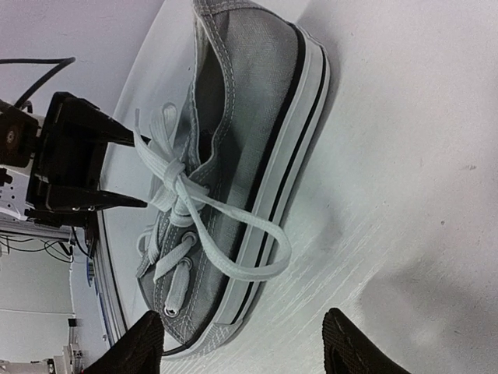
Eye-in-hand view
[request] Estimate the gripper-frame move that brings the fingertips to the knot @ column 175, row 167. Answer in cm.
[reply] Left 3.4 cm, then up 4.0 cm, then forward 5.5 cm
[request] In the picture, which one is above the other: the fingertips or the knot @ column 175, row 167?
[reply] The knot @ column 175, row 167
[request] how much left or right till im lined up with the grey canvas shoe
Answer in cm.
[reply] Left 1.1 cm
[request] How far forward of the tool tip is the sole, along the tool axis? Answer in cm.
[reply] 6.5 cm
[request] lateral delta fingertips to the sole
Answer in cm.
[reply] Right 2.5 cm
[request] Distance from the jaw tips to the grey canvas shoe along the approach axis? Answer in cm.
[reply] 6.6 cm
